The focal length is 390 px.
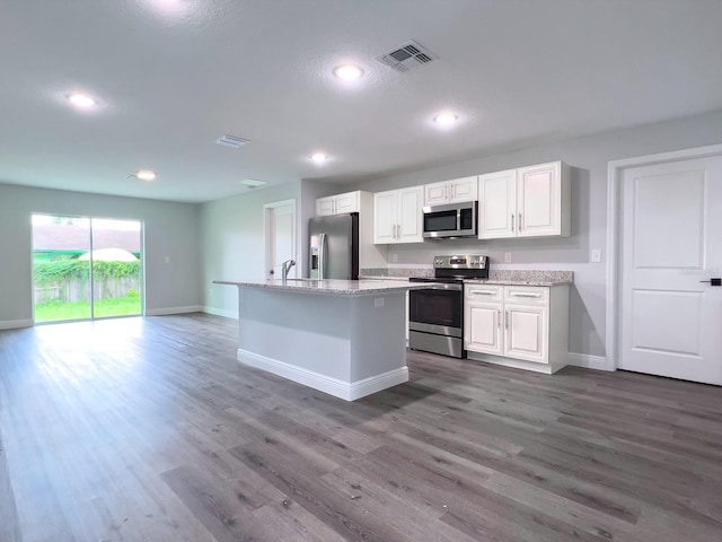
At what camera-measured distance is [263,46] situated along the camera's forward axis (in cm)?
233

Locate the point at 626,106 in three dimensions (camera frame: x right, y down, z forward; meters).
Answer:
(2.19, -1.35, 3.20)

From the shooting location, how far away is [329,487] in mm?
1906

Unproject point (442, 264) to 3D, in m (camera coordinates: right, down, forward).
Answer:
(1.05, -0.08, 4.99)

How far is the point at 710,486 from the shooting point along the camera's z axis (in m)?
1.91

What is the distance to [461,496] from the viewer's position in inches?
72.0

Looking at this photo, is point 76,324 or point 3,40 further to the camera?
point 76,324

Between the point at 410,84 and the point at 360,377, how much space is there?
228 centimetres

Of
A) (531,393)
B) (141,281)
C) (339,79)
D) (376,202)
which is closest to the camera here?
(339,79)

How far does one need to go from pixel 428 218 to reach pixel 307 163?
172cm

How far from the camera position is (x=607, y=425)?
2613 millimetres

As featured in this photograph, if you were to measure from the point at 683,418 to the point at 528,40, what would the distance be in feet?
8.95

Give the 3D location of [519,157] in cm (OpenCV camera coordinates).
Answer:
(181, -130, 445)

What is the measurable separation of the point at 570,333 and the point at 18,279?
8.32 m

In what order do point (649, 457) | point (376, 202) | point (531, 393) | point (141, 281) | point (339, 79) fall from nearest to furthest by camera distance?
point (649, 457) < point (339, 79) < point (531, 393) < point (376, 202) < point (141, 281)

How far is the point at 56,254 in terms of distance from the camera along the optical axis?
22.9ft

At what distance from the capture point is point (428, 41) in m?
2.28

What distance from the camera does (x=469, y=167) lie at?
4855mm

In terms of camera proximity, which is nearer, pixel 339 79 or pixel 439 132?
pixel 339 79

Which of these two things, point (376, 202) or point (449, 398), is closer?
point (449, 398)

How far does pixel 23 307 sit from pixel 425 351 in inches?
266

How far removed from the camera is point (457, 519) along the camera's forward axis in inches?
65.4

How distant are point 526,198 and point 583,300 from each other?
1218 millimetres
